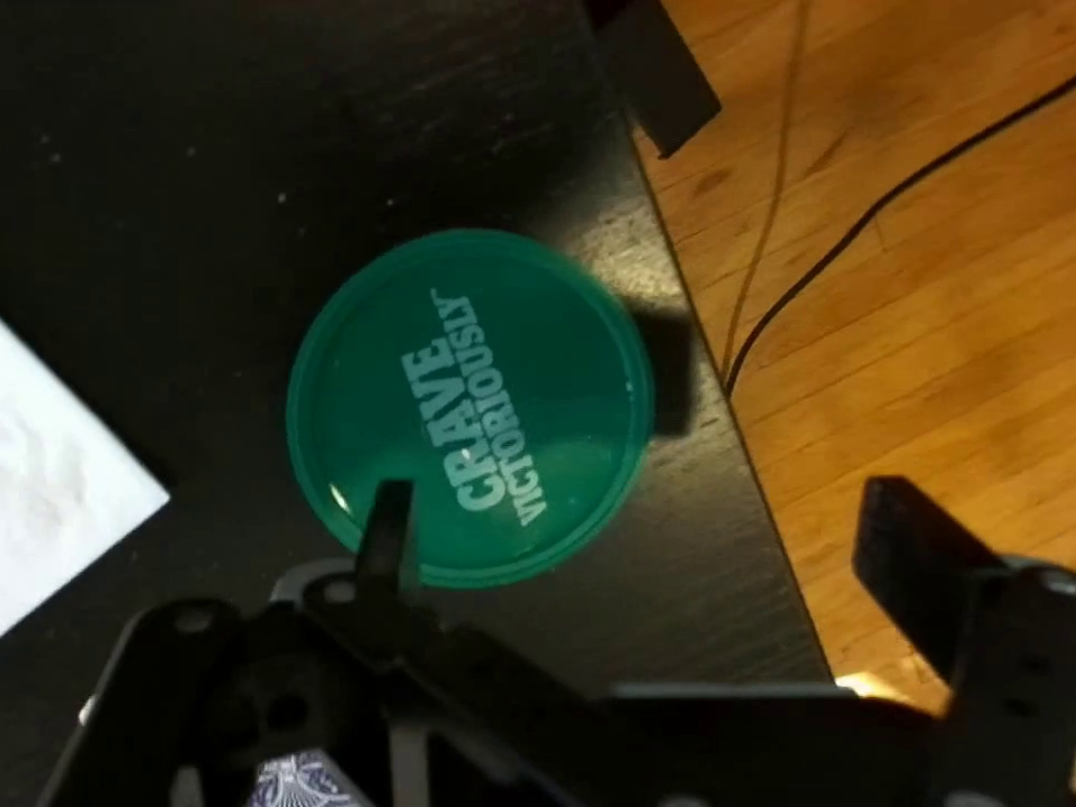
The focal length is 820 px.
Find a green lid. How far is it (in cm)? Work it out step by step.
Position in the image: (484, 404)
Edge pixels: (309, 328), (630, 486)
Size in pixels = sqrt((630 - 309)**2 + (486 - 328)**2) = 358 px
Real size ~ 8.8 cm
Distance = focal length * real size / size in pixels = 820 * 8.8 / 358 = 20.2 cm
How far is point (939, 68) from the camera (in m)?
0.918
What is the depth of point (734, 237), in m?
0.951
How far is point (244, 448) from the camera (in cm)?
20.0
